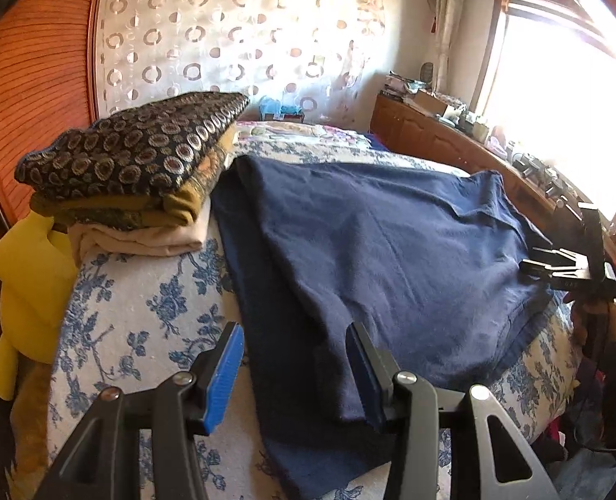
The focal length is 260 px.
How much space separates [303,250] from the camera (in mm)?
196

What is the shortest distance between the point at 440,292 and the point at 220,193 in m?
0.23

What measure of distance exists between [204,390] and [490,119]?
2.30 meters

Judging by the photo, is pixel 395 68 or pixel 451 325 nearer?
pixel 451 325

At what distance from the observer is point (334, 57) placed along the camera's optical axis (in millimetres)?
1641

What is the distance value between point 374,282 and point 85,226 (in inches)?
9.87

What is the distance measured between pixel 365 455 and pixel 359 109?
2433mm

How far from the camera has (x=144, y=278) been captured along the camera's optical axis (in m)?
0.17

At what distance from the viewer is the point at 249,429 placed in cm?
11.0

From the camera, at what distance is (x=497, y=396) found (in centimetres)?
14.0

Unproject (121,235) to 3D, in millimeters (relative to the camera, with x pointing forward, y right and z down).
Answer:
(171, -153, -14)

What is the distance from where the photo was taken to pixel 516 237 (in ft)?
0.96

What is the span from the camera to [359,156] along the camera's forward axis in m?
0.41

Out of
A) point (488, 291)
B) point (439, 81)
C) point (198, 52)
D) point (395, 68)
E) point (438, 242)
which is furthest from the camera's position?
point (395, 68)

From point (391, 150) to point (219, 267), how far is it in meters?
2.17

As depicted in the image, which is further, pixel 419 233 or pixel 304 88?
pixel 304 88

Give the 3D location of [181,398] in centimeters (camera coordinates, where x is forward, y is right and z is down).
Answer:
(6.0, -3.7, 4.4)

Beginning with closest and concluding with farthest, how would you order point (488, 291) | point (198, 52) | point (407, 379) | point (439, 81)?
point (407, 379) → point (488, 291) → point (198, 52) → point (439, 81)

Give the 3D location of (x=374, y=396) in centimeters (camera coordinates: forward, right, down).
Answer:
(6.9, 2.1, 4.5)

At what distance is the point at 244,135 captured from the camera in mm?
1133

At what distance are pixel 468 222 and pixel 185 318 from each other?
0.36 meters

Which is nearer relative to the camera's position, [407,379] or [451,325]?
[407,379]

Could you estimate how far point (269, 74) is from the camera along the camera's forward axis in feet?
5.45
